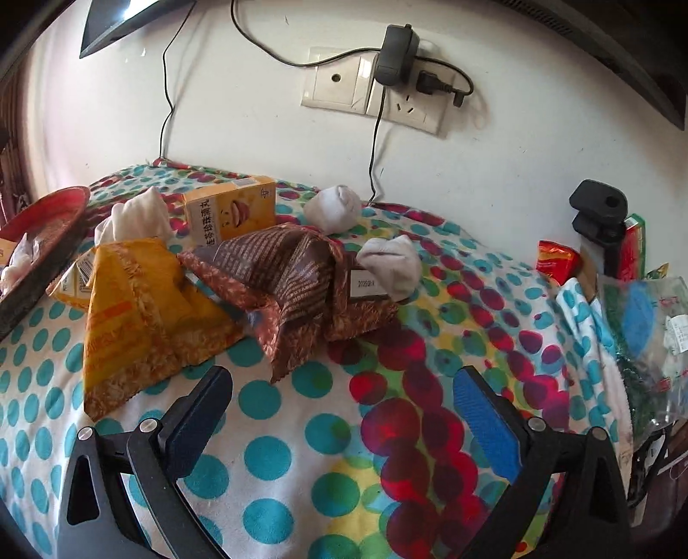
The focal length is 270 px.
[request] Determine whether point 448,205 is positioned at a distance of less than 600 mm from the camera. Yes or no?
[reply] Yes.
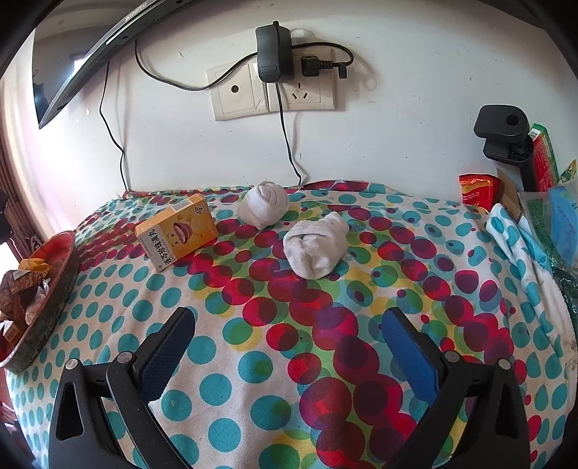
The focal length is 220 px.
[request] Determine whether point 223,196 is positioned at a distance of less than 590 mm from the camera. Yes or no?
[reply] Yes.
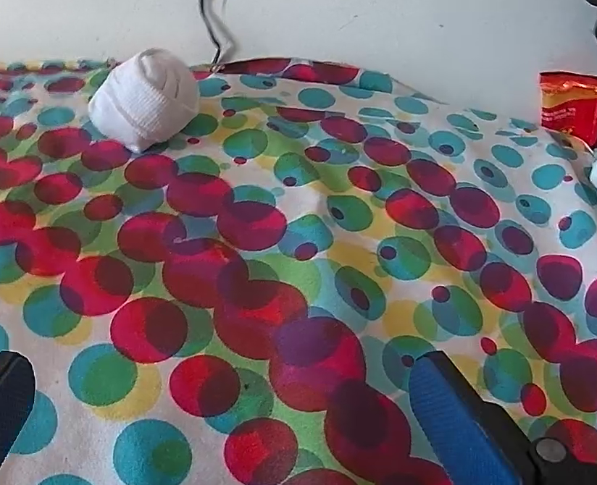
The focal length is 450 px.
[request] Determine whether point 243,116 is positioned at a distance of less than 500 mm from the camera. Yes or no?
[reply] Yes.
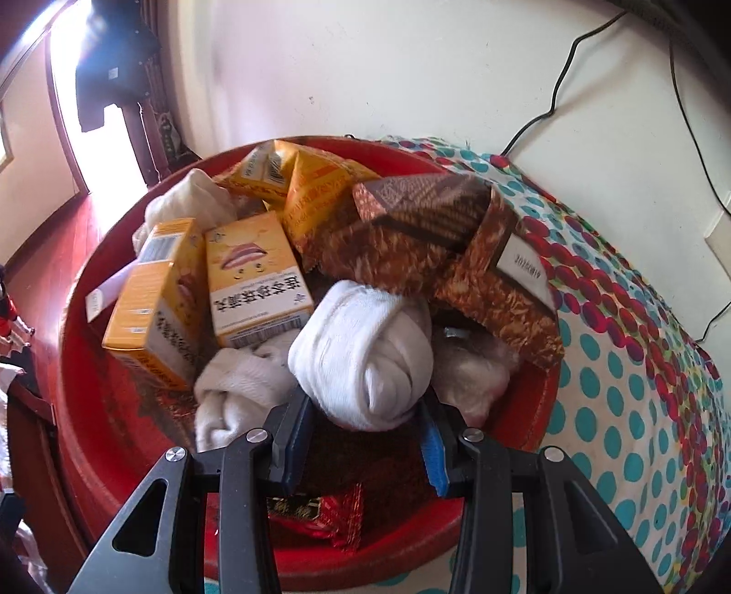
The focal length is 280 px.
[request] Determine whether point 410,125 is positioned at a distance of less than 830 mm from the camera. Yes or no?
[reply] Yes.
